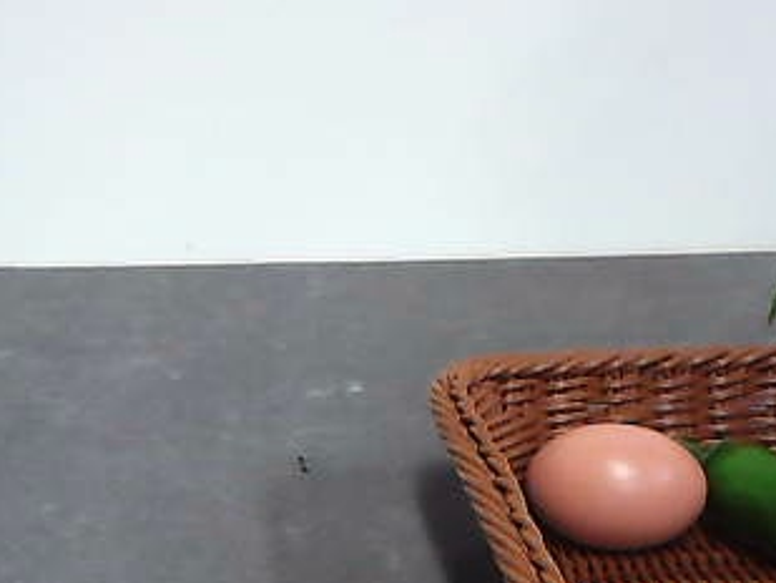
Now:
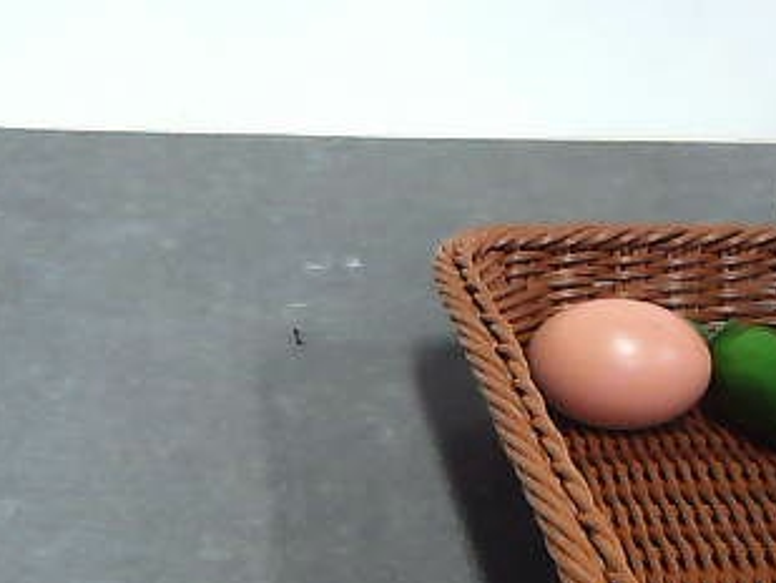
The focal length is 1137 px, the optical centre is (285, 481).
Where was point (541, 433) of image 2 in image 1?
[539, 568]
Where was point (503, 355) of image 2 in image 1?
[500, 488]
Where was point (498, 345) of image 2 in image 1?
[495, 477]
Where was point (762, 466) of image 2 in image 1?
[763, 582]
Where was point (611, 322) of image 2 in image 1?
[606, 447]
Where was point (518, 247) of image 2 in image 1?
[512, 376]
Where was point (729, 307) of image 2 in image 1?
[722, 425]
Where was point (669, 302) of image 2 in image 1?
[662, 423]
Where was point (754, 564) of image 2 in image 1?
out of view
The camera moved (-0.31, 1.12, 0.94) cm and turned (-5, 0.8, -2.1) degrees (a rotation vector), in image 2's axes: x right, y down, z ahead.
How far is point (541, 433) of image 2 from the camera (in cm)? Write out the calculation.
Match in image 1: (539, 568)
Lens distortion: small
Without the rotation = (539, 568) rotated by (5, -0.8, 2.1) degrees = (520, 477)
Shift in y = 477 - 433 = 44 px
Pixels from centre = 477 - 481 = -4 px
Depth = (focal length * move down - pixels from centre * move ahead) / shift = (1137 * 1.12 - (-4) * 0.94) / 44 = (1273.44 - (-3.76)) / 44 = 1277.2 / 44 = 29.0 cm
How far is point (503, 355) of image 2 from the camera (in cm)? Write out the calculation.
Match in image 1: (500, 488)
Lens distortion: small
Without the rotation = (500, 488) rotated by (5, -0.8, 2.1) degrees = (486, 396)
Shift in y = 396 - 355 = 41 px
Pixels from centre = 396 - 481 = -85 px
Depth = (focal length * move down - pixels from centre * move ahead) / shift = (1137 * 1.12 - (-85) * 0.94) / 41 = (1273.44 - (-79.9)) / 41 = 1353.34 / 41 = 33.0 cm
